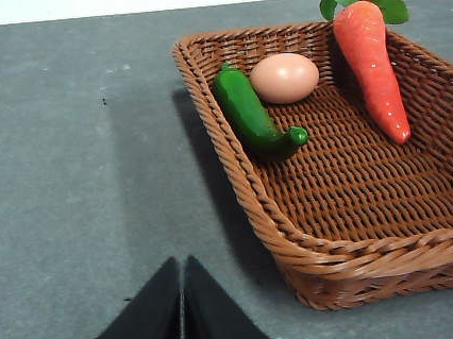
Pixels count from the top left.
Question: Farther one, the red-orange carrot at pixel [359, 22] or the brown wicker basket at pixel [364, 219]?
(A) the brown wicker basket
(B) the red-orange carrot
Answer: (B)

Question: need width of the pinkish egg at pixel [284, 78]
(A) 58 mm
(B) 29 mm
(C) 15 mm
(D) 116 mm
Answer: (A)

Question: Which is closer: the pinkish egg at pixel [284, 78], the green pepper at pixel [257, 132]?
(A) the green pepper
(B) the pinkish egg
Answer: (A)

